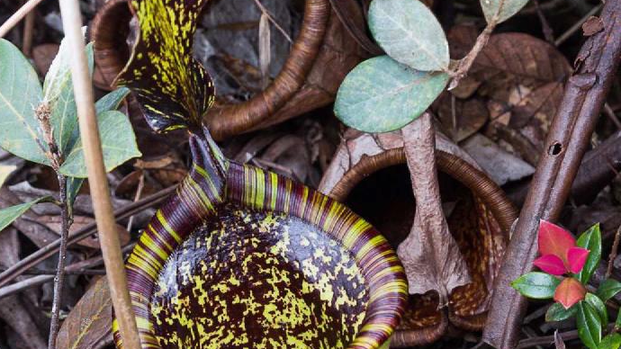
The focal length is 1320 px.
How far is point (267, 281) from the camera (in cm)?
43.7
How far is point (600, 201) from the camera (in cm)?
50.8
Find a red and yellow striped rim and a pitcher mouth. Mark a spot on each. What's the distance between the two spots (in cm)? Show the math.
Red and yellow striped rim: pixel (265, 201), depth ≈ 42.1 cm
Pitcher mouth: pixel (261, 288), depth ≈ 43.9 cm
Gap across the image ≈ 2.7 cm
Depth gap = 43.9 − 42.1 = 1.8 cm
Straight-line distance = √(gap across the image² + depth gap²) = √(2.7² + 1.8²) = 3.2 cm
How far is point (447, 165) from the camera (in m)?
0.478
